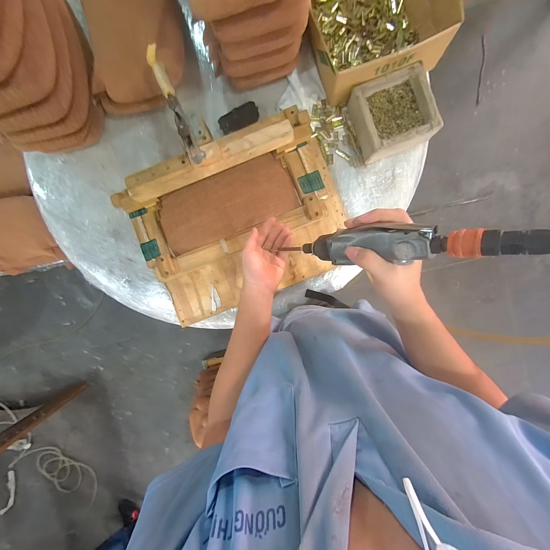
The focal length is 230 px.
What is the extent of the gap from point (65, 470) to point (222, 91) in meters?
2.767

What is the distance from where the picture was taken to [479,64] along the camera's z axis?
4.737ft

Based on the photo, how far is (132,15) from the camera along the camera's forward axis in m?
0.553

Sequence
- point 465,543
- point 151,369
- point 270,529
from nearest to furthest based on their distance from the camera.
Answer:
point 465,543
point 270,529
point 151,369

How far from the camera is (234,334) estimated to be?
421mm

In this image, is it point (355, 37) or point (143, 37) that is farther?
point (355, 37)

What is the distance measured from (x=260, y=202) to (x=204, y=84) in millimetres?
394

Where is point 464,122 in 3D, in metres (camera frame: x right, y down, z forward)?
(1.206, -0.970, 1.493)

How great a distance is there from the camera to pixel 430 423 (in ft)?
0.635

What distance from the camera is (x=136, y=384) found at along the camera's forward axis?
1609 millimetres

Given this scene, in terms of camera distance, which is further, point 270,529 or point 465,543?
point 270,529

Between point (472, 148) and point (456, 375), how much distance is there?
1755 mm

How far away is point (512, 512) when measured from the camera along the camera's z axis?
0.140 metres

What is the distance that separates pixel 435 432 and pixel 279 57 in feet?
2.424

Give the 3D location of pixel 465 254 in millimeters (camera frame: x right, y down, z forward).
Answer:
(187, -20, 230)

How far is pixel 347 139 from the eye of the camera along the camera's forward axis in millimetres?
641

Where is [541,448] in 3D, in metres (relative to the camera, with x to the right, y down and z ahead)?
(0.210, 0.137, 0.185)

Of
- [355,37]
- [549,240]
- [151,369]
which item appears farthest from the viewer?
[151,369]

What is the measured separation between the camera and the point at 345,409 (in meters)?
0.221

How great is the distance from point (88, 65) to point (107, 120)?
0.394 ft

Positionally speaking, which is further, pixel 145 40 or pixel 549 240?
pixel 145 40

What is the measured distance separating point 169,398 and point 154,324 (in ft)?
1.754

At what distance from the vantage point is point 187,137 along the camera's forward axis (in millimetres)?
449
